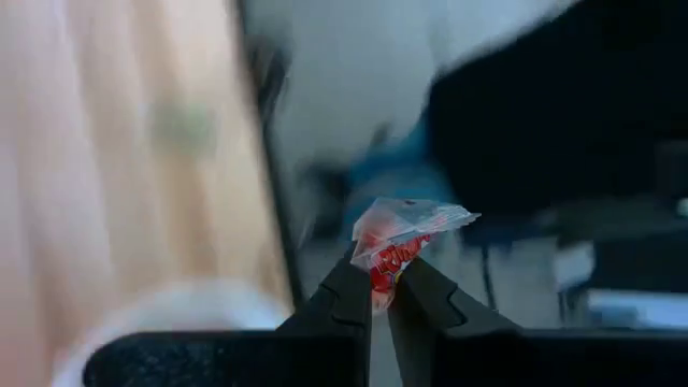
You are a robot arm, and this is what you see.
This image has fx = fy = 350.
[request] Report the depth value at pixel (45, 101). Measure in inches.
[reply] 10.3 in
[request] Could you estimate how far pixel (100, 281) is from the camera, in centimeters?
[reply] 26.5 cm
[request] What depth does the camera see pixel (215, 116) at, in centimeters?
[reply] 34.4 cm
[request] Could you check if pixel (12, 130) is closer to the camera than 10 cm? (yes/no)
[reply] no
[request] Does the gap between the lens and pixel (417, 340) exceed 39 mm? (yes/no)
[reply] yes
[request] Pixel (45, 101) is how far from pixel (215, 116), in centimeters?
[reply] 12.9 cm
